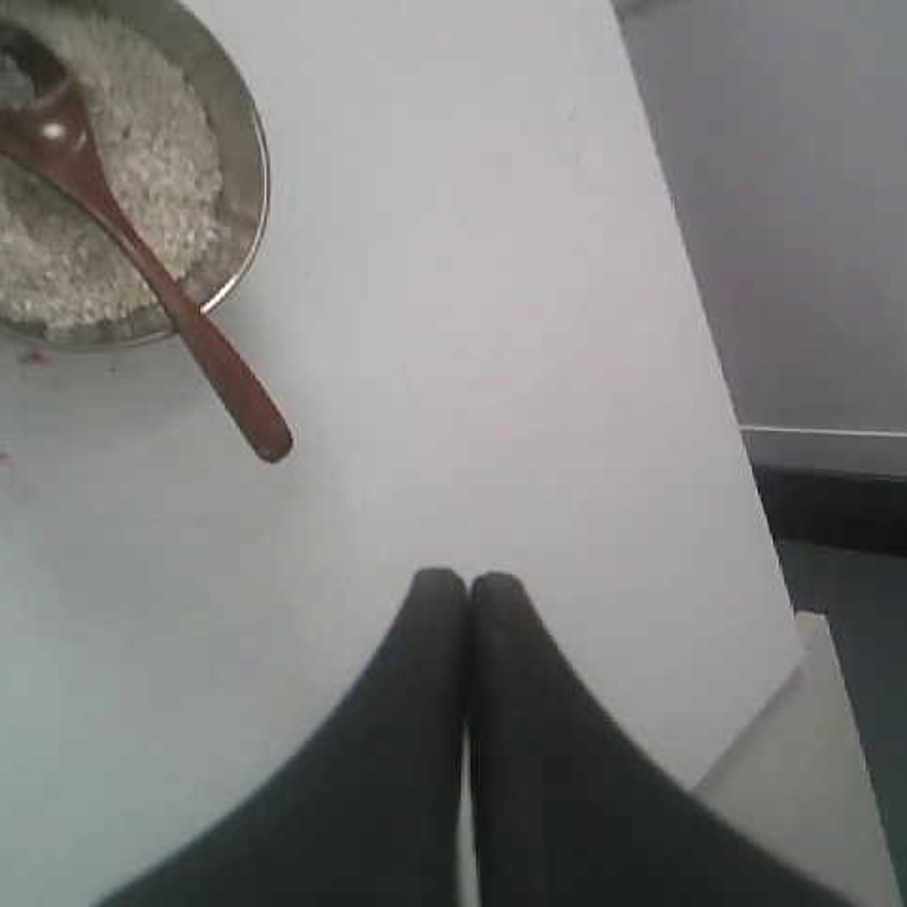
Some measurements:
What movement along the gripper's own three axes takes its tips to the brown wooden spoon at (38, 127)?
Answer: That's 6.1 inches to the left, 1.9 inches up and 10.0 inches forward.
